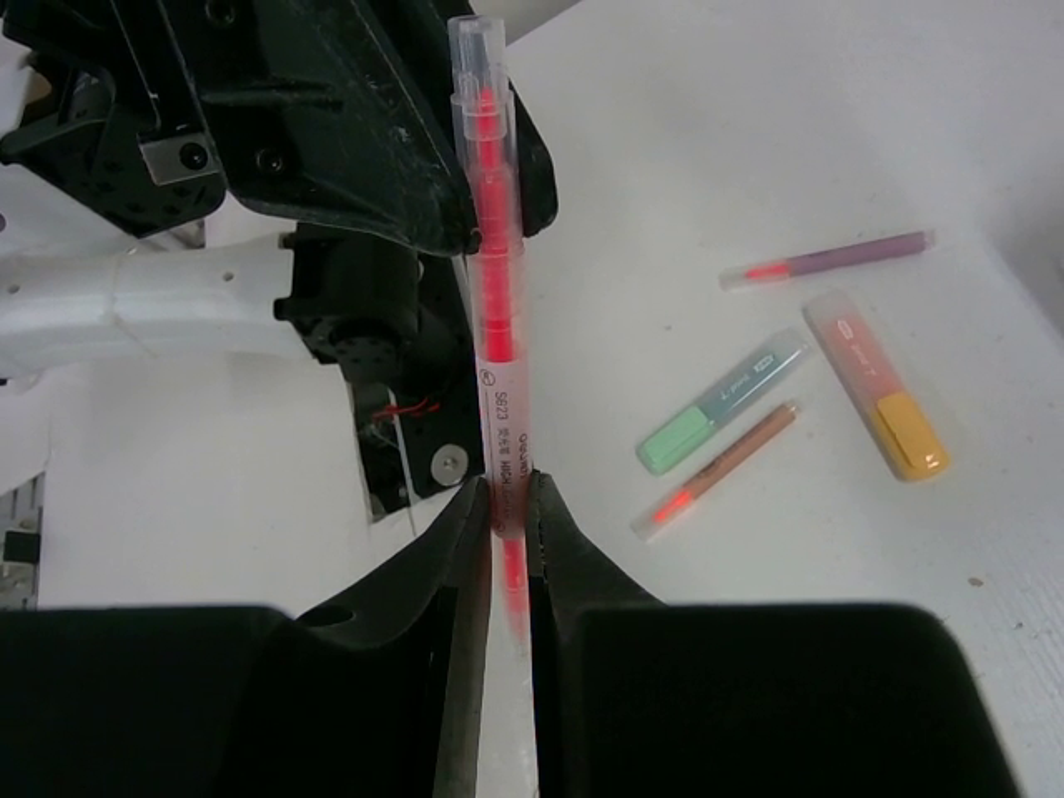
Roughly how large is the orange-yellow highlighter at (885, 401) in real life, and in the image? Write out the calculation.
Real span ≈ 11.8 cm
Endpoints: (824, 296), (928, 475)
Span in pixels = √((928 − 824)² + (475 − 296)²) = 207 px
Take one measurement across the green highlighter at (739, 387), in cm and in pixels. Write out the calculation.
Real span ≈ 12.1 cm
Endpoints: (645, 465), (802, 337)
Span in pixels = √((802 − 645)² + (465 − 337)²) = 203 px
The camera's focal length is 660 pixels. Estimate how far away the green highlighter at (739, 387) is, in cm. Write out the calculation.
Distance from the camera = focal length × real span / span in pixels = 660 × 12.1 / 203 = 39.3 cm
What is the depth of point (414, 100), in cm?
10.4
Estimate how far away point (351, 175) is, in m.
0.13
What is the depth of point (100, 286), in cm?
36.8
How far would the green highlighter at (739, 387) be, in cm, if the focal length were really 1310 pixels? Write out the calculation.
Distance from the camera = focal length × real span / span in pixels = 1310 × 12.1 / 203 = 78.1 cm
